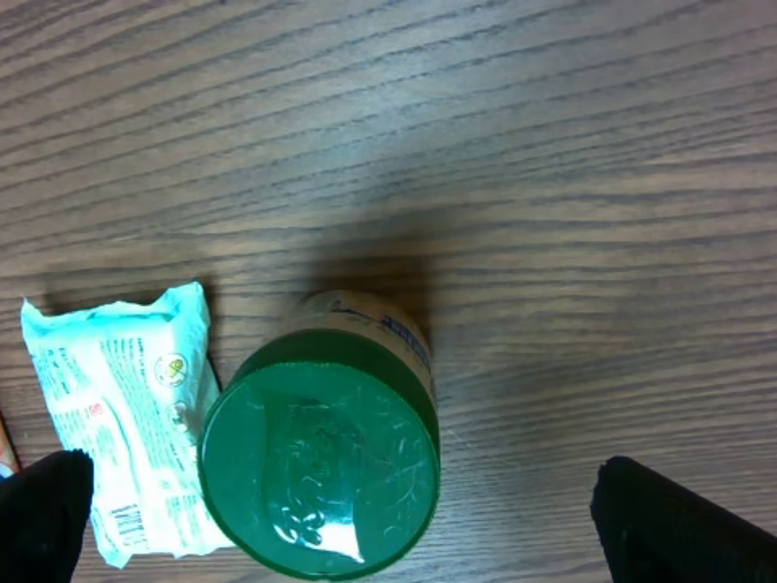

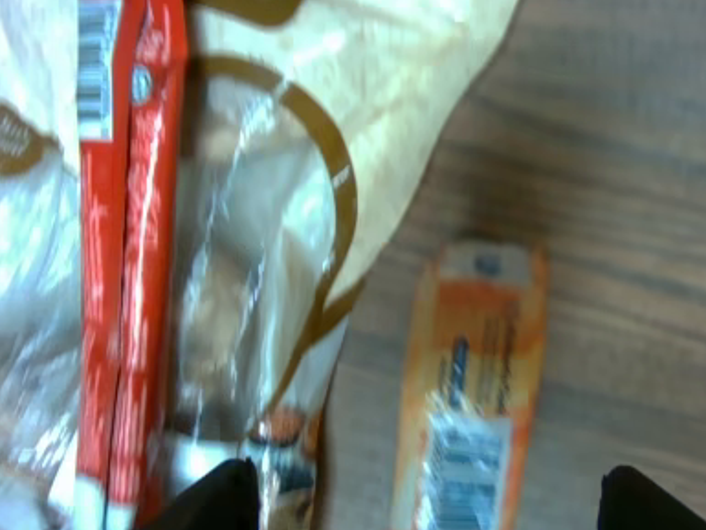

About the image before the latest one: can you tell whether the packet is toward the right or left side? Left
